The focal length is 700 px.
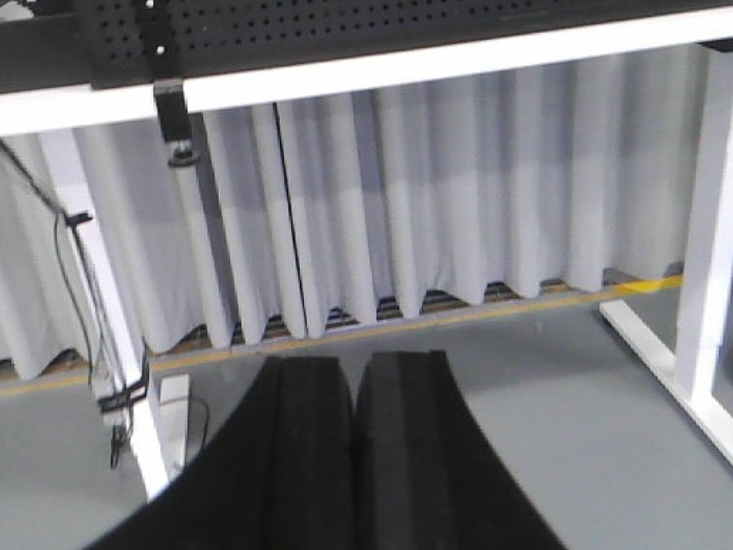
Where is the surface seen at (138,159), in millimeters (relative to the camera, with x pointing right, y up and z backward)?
(-481, 243, -1455)

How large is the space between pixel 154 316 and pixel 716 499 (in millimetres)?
1186

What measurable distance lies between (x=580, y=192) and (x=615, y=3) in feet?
3.067

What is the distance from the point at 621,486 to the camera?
4.193ft

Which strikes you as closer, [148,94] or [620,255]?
[148,94]

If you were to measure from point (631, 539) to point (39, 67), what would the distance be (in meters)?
1.110

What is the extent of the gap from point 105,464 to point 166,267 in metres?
0.434

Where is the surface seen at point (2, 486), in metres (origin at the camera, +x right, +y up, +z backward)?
(-0.699, -0.405, -1.369)

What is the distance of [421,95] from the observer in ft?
4.862

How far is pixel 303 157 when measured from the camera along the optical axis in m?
1.466

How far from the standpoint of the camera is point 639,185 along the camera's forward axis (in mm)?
1688

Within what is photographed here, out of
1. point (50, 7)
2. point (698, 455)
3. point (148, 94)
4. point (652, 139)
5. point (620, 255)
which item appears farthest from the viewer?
point (620, 255)

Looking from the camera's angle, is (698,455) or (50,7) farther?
(698,455)

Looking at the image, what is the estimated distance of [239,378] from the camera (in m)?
1.609

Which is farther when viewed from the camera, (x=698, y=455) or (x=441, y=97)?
(x=441, y=97)

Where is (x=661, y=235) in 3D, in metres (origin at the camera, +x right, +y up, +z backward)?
(0.728, 0.100, -1.739)

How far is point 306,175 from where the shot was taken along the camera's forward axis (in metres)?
1.488

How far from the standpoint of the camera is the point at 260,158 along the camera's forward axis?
145.3cm

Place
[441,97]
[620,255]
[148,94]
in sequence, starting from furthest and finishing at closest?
[620,255] → [441,97] → [148,94]

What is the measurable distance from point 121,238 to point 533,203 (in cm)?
93.6

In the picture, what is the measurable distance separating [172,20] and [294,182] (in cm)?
80.7

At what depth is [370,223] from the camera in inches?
63.64

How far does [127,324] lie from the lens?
1.090 metres
